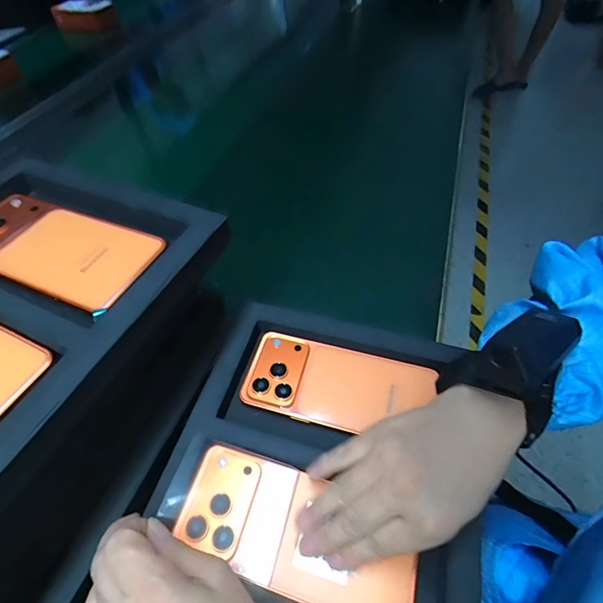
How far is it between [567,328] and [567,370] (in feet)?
0.118

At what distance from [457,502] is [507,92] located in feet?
9.185

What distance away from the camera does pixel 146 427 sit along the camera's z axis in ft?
0.942

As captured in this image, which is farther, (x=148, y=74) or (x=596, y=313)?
(x=148, y=74)

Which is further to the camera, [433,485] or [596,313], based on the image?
[596,313]

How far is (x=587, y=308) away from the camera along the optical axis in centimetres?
27.3

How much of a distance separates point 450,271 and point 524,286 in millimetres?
324

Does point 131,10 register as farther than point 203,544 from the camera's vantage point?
Yes

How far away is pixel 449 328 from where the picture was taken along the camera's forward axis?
52.42 inches

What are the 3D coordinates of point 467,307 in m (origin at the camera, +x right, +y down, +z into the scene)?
(0.561, 0.020, 1.375)

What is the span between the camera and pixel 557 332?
9.78 inches

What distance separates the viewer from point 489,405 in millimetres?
264

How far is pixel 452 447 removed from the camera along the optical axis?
0.251 m

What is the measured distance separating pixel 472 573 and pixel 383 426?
9.8 cm

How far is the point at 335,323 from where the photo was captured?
1.219 ft

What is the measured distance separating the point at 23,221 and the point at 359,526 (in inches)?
13.05

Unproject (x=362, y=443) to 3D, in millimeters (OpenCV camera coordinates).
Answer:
(41, 96, 269)

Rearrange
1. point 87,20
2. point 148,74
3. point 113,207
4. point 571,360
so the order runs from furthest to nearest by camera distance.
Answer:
point 148,74 > point 87,20 > point 113,207 > point 571,360

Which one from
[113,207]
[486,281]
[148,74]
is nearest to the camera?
[113,207]

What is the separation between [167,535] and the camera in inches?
9.54

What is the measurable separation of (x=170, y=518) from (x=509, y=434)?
0.223 meters

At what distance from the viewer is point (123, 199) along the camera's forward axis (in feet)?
0.973

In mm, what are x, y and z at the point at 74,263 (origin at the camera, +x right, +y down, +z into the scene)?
(-161, -27, 272)
